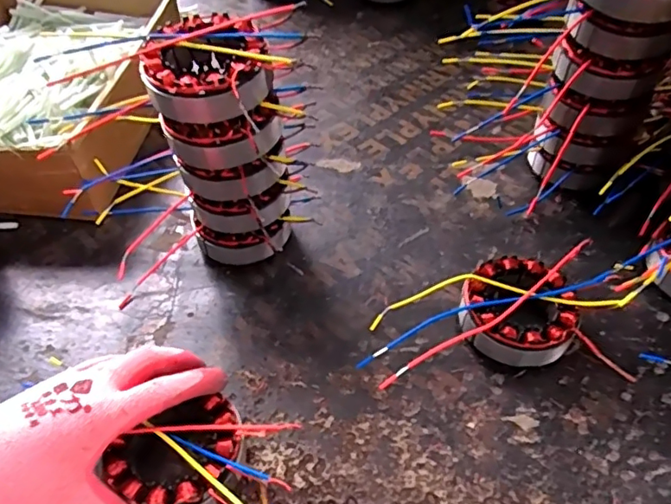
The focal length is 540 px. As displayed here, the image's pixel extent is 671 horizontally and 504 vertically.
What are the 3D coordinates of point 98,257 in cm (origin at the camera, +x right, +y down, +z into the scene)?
(-21.6, 0.5, 49.1)

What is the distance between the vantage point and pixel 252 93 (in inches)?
14.26

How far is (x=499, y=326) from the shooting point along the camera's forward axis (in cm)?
40.6

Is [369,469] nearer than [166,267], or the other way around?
[369,469]

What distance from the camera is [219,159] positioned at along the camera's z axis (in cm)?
38.2

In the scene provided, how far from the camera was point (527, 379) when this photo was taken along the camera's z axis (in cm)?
41.2

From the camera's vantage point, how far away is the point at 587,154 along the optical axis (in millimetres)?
513

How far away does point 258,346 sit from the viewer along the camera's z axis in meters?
0.434

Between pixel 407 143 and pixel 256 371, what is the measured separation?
31.3 centimetres

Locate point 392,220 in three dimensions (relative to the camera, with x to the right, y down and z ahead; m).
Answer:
(0.054, -0.030, 0.522)

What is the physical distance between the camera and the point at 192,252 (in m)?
0.496

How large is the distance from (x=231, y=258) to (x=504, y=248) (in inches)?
9.73

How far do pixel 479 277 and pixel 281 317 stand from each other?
16.3 cm

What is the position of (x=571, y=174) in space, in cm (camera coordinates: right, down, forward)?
(22.5, -7.4, 52.2)

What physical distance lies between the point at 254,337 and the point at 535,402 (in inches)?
8.62

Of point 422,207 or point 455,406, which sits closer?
point 455,406

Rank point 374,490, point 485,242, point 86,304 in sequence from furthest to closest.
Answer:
point 485,242, point 86,304, point 374,490

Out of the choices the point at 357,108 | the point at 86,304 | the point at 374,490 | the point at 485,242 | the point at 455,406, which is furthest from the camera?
the point at 357,108

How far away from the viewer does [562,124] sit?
19.55 inches

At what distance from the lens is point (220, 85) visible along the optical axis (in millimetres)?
343

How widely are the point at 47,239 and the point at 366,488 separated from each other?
0.363 metres

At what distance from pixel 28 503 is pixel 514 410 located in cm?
31.3

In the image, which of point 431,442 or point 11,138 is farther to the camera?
point 11,138
